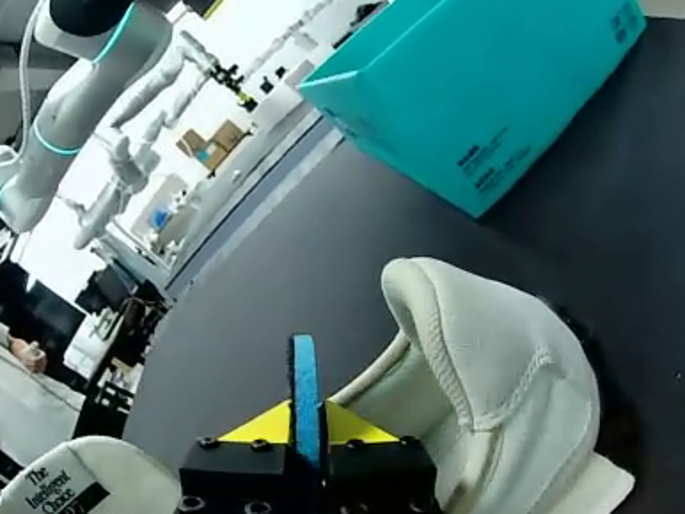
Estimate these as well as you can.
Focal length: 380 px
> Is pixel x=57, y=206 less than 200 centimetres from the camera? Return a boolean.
False
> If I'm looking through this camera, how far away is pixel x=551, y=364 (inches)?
3.7 inches.
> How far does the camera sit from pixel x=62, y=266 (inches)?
174.0 inches.
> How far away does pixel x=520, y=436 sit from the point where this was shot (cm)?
8.7 centimetres.
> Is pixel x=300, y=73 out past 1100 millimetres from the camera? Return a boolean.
True
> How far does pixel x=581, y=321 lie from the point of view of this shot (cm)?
16.0 centimetres.
